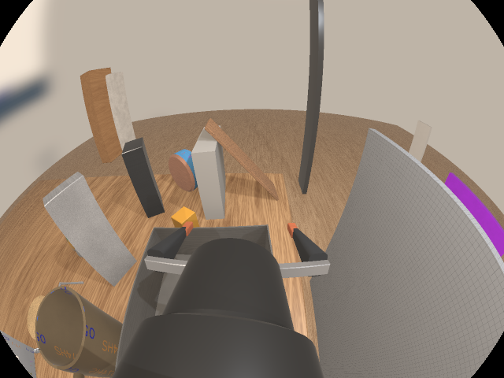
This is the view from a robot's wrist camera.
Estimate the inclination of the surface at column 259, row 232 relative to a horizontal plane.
around 90 degrees
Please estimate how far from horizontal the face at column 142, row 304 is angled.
around 90 degrees
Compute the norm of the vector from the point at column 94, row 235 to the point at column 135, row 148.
around 14.2 cm
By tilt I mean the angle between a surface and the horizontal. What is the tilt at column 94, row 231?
around 90 degrees
